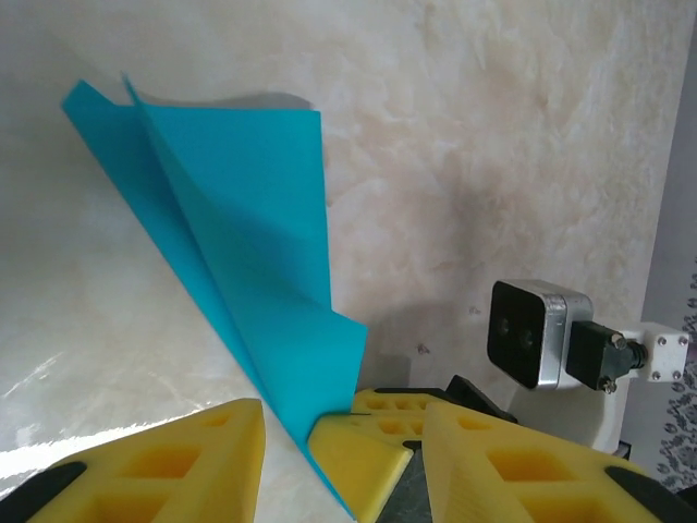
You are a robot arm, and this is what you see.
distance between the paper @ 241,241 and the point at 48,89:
68 millimeters
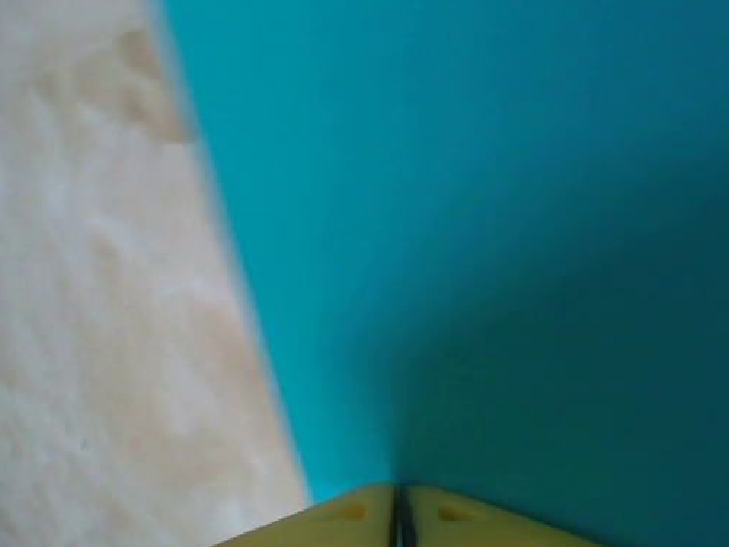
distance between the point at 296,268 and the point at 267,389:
28 millimeters
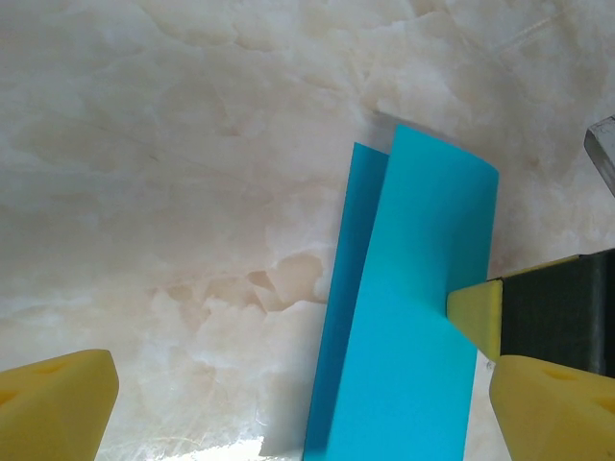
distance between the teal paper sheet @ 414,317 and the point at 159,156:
144 millimeters
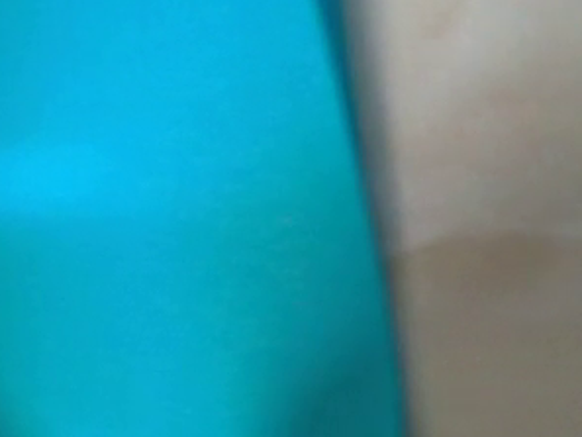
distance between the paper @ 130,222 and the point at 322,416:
38 millimeters
